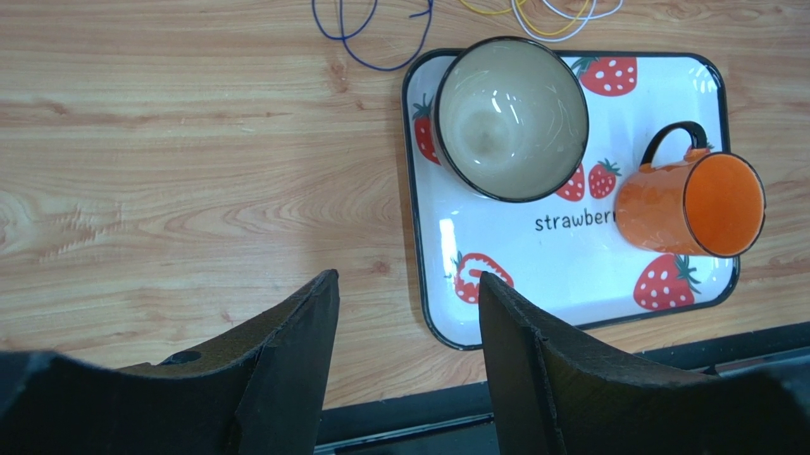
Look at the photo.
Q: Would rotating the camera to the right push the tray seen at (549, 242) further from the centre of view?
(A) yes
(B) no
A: B
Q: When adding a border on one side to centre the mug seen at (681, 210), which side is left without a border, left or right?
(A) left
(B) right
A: A
